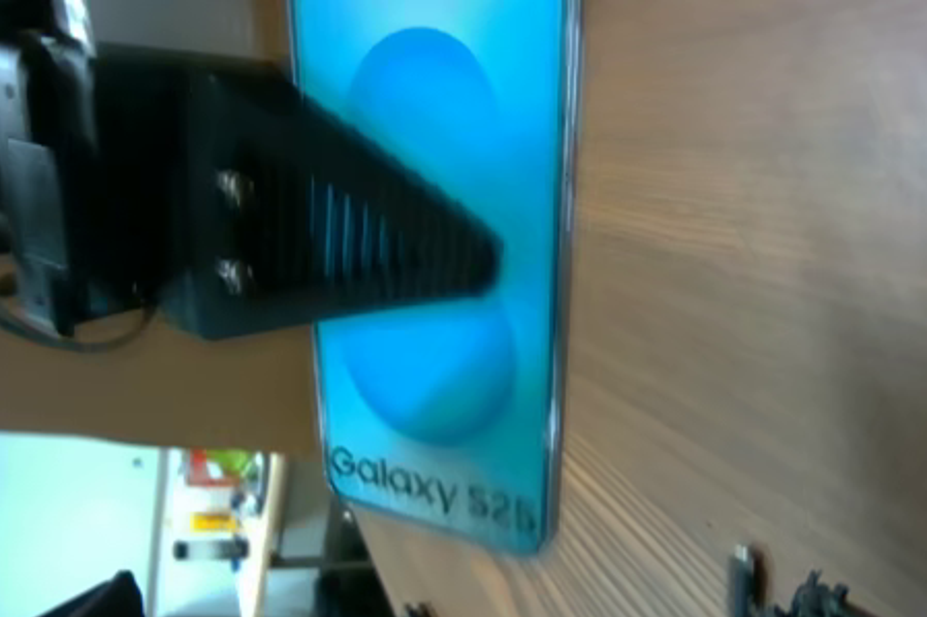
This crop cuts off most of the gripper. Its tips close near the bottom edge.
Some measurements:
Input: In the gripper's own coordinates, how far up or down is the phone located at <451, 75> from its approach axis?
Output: Up: 0.069 metres.
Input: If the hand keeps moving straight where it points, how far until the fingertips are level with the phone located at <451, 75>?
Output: 0.080 metres.
